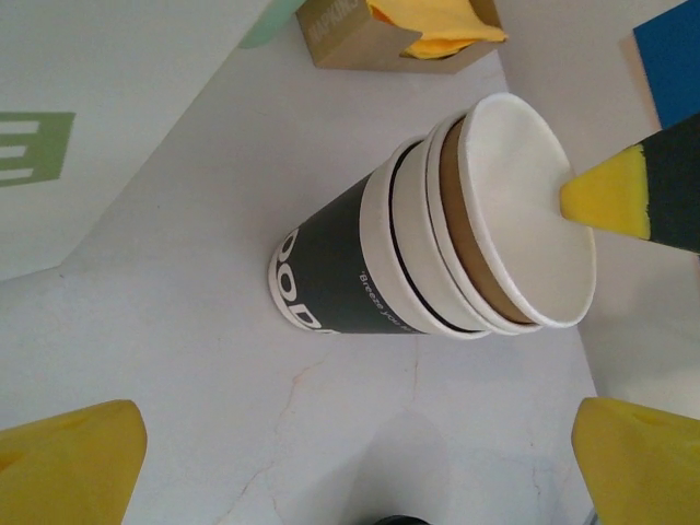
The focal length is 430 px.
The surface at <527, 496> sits 37.9 cm from the camera.
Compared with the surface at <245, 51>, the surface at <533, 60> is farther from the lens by 30.6 cm.
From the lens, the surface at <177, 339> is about 20.4 cm away.
